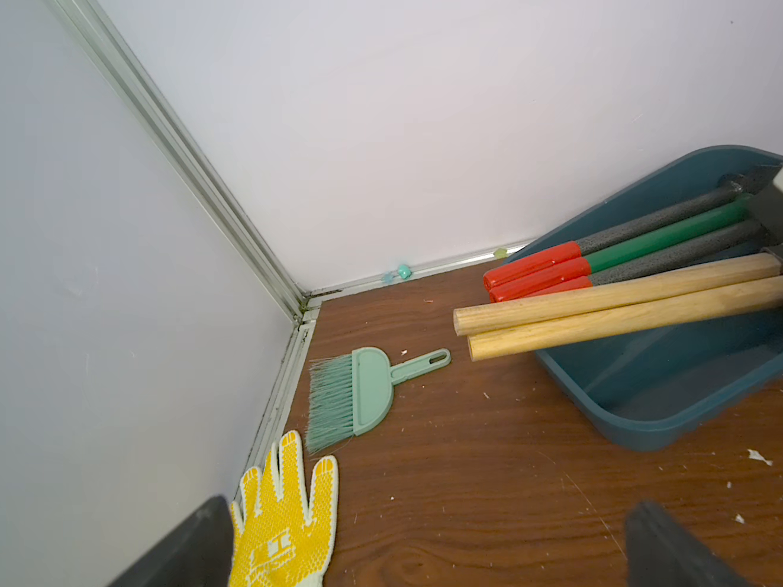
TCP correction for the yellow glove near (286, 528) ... Left by 139 millimeters, down by 306 millimeters
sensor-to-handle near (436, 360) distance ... 497 millimeters
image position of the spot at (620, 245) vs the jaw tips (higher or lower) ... Higher
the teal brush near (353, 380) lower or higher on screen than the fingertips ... Higher
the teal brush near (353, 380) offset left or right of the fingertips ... Left by 88 millimeters
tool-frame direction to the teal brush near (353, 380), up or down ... Down
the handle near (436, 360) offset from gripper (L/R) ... Right by 17 millimeters
